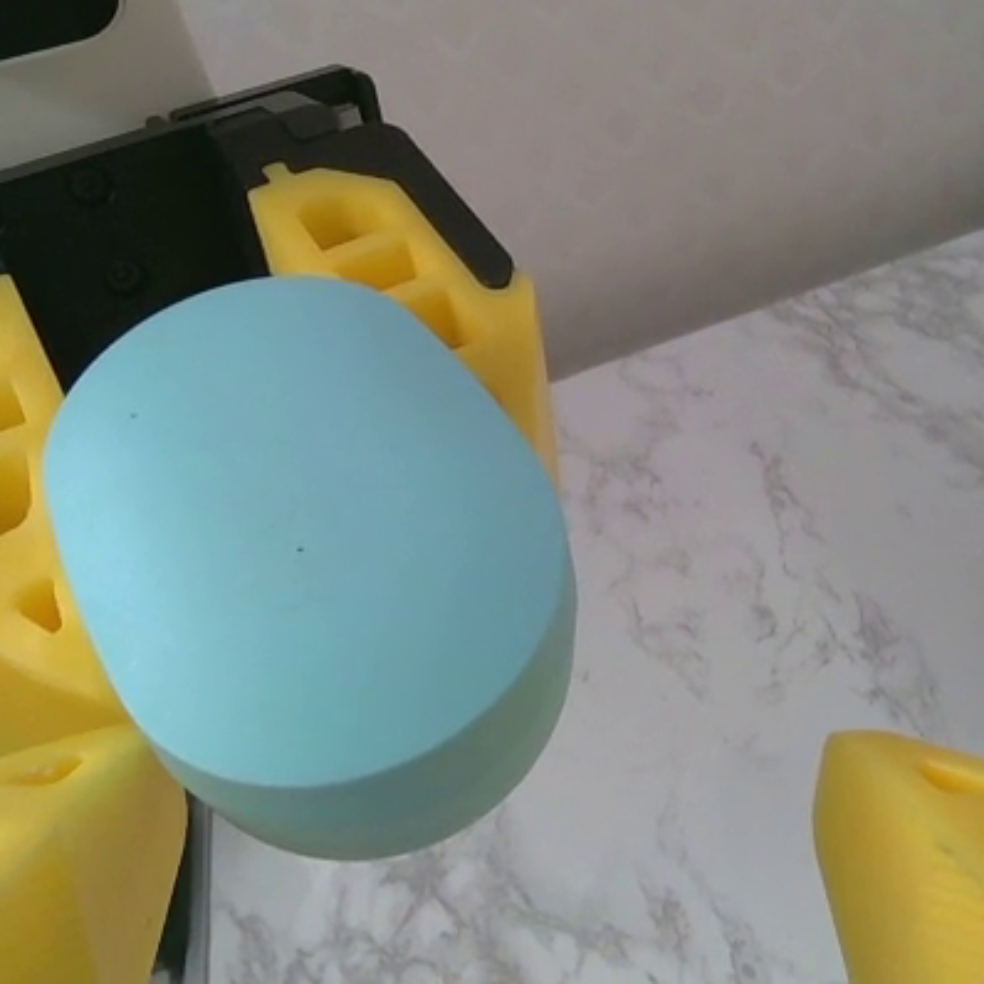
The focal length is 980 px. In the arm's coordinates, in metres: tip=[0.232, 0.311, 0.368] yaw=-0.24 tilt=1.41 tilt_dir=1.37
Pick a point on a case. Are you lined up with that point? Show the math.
Case: pixel (310, 564)
Going straight down, the gripper lands at: (498, 768)
Offset right in the picture ≈ -0.008 m
Offset up in the picture ≈ 0.000 m
Picture right, in the arm's axes = (cos(yaw), sin(yaw)) = (cos(-0.24), sin(-0.24)) = (0.971, -0.238)
Picture up, in the arm's axes = (-sin(yaw), cos(yaw)) = (0.238, 0.971)
Move = offset right · picture right + offset up · picture up = -0.008 · (0.971, -0.238) + 0.000 · (0.238, 0.971) = (-0.008, 0.002) m
Goal = tip + move = (0.232, 0.311) + (-0.008, 0.002) = (0.224, 0.313) m
Length of the move = √((-0.008)² + 0.002²) = 0.008 m
Lined up (within 0.02 m)? 0.008 < 0.02, so yes
